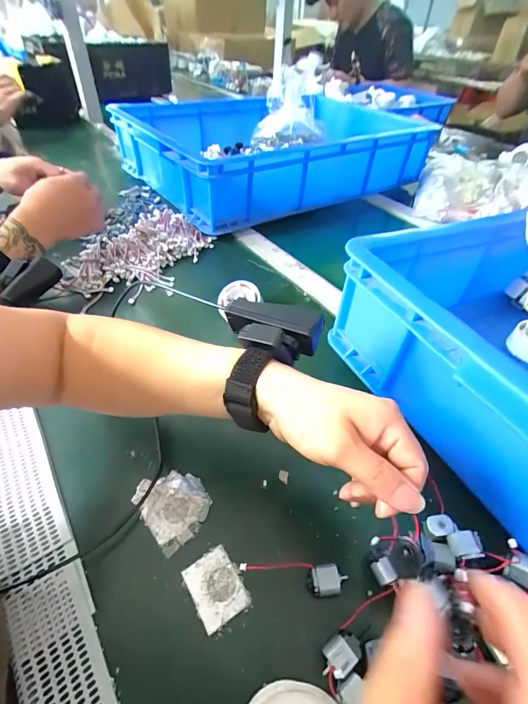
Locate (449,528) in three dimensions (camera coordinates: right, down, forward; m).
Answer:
(0.144, 0.137, 0.272)

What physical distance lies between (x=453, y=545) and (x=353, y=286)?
22.7 cm

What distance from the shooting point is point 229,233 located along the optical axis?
0.612m

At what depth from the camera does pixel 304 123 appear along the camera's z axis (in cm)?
79.0

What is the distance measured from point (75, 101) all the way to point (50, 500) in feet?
4.128

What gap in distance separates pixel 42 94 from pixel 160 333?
4.155ft

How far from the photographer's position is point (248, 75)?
1.912 metres

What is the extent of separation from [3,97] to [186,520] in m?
1.100

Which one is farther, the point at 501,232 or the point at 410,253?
the point at 501,232

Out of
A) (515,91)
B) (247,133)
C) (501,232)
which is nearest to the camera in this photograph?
(501,232)

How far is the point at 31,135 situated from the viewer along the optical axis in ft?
3.261

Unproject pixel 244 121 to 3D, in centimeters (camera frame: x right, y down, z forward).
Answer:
(-4.9, -56.8, 86.6)

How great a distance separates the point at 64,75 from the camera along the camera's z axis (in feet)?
3.403

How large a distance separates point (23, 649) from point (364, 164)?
2.723 feet

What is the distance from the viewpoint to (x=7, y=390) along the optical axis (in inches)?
10.82

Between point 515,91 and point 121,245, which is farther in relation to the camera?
point 515,91

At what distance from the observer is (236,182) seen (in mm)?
564

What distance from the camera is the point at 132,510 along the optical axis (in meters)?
0.303

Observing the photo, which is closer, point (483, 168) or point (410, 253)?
point (410, 253)

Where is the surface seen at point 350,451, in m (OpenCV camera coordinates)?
(0.049, 0.056, 0.198)

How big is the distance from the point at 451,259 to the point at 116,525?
1.436 ft

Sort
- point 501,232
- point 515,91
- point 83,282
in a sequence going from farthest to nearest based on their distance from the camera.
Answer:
1. point 515,91
2. point 83,282
3. point 501,232

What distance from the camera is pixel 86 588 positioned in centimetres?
26.4
